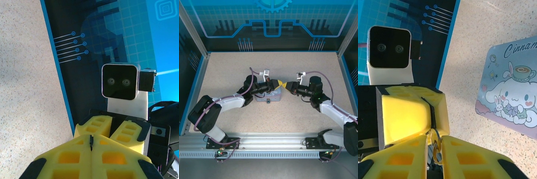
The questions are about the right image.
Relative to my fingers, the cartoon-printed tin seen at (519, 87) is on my right.
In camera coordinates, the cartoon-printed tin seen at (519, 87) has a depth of 8.4 inches.
